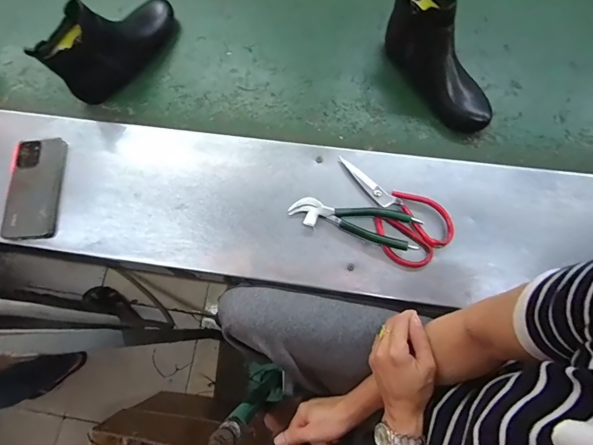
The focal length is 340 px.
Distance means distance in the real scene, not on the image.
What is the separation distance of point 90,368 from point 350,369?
3.927 ft

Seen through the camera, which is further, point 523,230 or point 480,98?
point 480,98

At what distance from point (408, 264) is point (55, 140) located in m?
0.612

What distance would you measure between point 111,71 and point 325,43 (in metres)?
0.410

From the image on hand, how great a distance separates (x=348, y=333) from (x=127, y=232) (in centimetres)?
37.2

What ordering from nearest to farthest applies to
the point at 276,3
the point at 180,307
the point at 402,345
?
the point at 402,345
the point at 276,3
the point at 180,307

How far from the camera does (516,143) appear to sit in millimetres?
580

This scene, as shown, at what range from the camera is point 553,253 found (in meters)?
0.507

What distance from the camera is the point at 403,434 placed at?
0.393 meters

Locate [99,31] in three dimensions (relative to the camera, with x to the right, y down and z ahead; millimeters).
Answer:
(-324, -312, 564)

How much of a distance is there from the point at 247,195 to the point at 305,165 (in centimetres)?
10.5

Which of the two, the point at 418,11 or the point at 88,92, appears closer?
the point at 418,11

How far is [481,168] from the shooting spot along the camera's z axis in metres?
0.539

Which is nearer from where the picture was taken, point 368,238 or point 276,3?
point 368,238

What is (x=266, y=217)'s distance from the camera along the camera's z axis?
54.4cm

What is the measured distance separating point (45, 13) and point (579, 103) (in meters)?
1.059

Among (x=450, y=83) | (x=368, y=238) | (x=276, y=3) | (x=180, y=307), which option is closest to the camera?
(x=368, y=238)

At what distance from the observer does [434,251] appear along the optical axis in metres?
0.503

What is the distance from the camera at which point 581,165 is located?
0.556 metres

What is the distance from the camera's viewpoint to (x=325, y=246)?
0.524 meters

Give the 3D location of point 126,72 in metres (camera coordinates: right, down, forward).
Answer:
(-0.320, -0.281, 0.647)

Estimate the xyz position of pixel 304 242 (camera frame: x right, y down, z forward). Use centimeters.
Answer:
(1.2, 3.1, 52.9)

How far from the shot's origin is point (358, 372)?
495 mm
